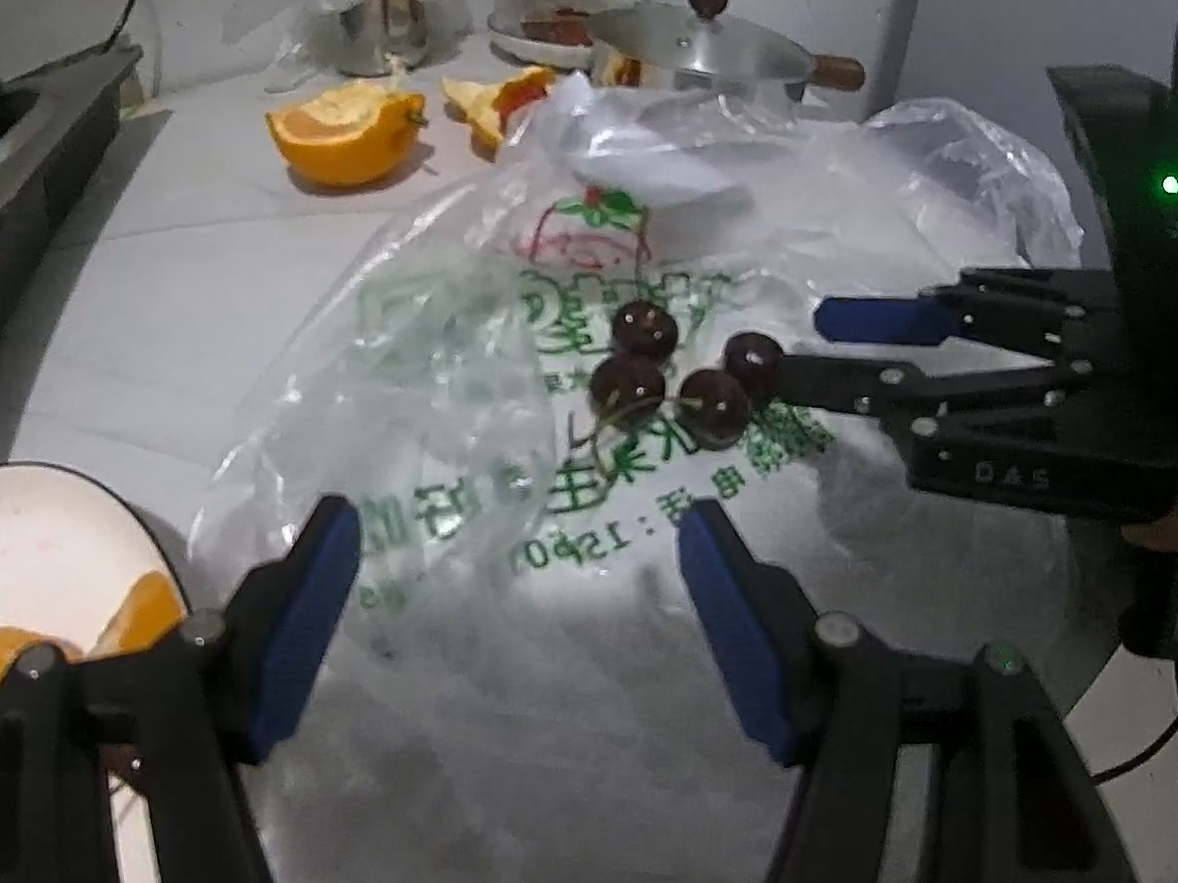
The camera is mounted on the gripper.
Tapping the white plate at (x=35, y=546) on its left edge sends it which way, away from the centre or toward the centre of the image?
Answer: toward the centre
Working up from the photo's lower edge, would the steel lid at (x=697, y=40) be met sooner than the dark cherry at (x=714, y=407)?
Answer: no
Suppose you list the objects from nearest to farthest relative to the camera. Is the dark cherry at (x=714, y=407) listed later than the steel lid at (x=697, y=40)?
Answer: no
